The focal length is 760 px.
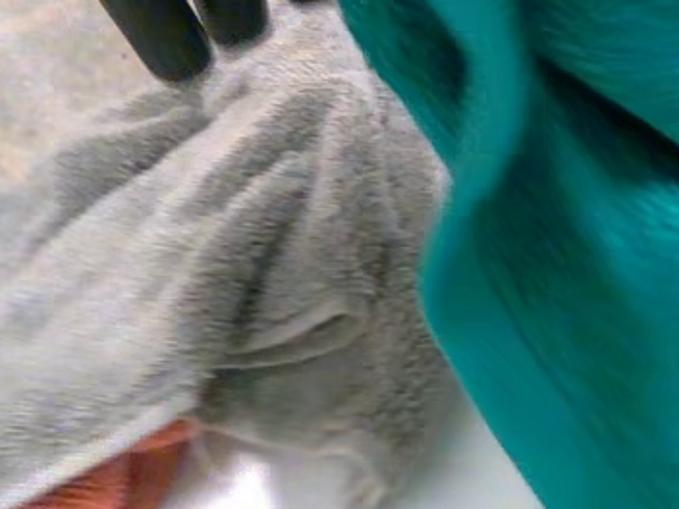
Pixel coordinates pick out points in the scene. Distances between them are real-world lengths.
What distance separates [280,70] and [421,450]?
0.149 metres

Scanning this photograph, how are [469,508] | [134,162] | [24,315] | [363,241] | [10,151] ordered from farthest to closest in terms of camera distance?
[10,151], [134,162], [24,315], [363,241], [469,508]

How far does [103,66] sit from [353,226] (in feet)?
1.283

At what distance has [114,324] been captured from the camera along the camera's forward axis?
0.233m

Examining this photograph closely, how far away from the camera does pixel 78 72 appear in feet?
1.790

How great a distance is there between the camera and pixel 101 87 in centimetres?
55.3

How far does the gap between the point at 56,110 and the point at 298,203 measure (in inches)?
14.82

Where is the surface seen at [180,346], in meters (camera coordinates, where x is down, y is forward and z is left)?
(0.023, 0.201, 0.040)

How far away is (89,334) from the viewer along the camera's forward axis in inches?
9.32

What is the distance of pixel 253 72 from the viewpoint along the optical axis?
288 mm

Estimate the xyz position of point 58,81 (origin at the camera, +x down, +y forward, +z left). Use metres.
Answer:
(-0.122, 0.545, 0.195)

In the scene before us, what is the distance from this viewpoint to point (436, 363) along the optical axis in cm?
19.3

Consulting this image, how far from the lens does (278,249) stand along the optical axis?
0.762 feet

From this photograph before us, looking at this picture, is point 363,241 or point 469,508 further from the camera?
point 363,241

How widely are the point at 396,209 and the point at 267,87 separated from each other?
74 millimetres

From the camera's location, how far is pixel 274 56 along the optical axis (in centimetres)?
28.1

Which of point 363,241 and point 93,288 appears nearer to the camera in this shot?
point 363,241

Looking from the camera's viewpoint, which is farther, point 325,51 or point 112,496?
point 325,51

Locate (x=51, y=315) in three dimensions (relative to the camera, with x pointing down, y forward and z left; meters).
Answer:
(0.019, 0.258, 0.092)

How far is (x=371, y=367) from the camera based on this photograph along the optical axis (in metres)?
0.204

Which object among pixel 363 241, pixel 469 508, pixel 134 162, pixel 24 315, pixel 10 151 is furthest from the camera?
pixel 10 151

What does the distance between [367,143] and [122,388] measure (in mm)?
101

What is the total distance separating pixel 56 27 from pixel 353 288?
0.412 metres
